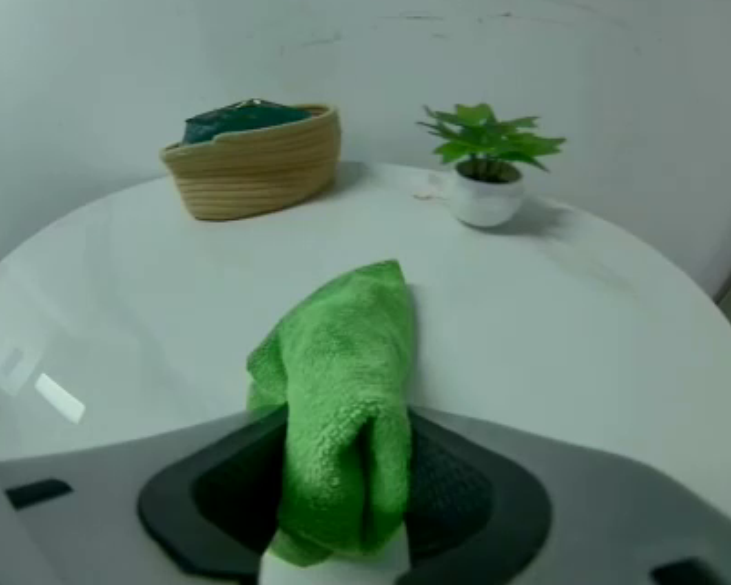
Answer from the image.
the surface at <88, 245> camera depth: 11.6 inches
the surface at <467, 330> depth (from camera): 6.2 inches
the surface at <549, 121> camera range: 11.8 inches
the surface at <305, 421> depth from viewpoint: 3.2 inches
deeper object, the surface at <259, 197> vs the surface at <394, 441>: the surface at <259, 197>
camera range to the surface at <261, 68>: 12.0 inches
range the surface at <549, 121> to the surface at <261, 68>: 16.3 inches
